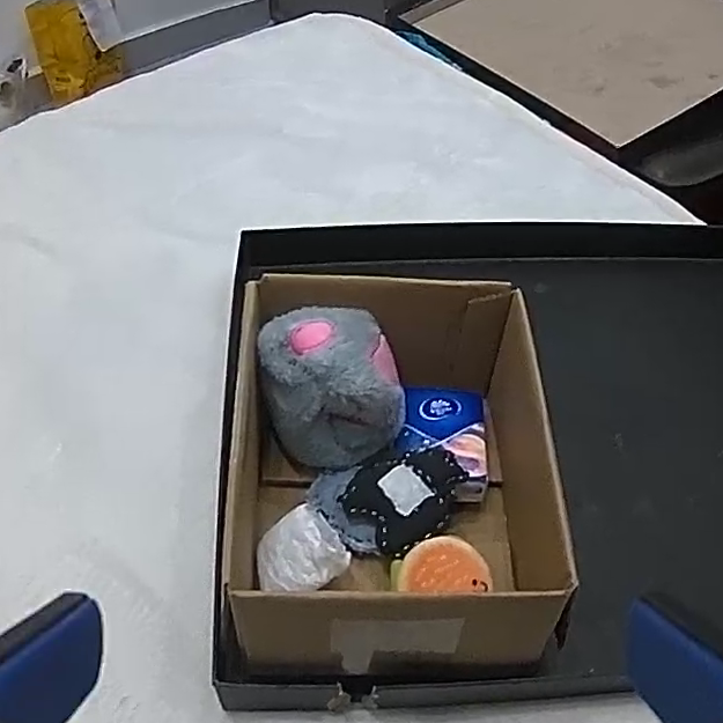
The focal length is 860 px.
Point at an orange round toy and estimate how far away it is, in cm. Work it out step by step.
Pixel: (444, 567)
Endpoints: (392, 565), (488, 565)
Apparent span = 488 - 392 = 96 px
Actual span: about 4.9 cm
Distance from the camera = focal length * actual span / apparent span = 860 * 4.9 / 96 = 43.9 cm
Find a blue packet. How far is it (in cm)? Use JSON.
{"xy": [442, 414], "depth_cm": 50.7}
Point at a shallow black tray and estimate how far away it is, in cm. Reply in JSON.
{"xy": [702, 426], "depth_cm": 54.7}
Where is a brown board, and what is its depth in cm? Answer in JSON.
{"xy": [598, 32], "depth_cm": 91.9}
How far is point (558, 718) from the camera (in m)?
0.421
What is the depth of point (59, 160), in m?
0.757
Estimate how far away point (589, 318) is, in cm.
61.0
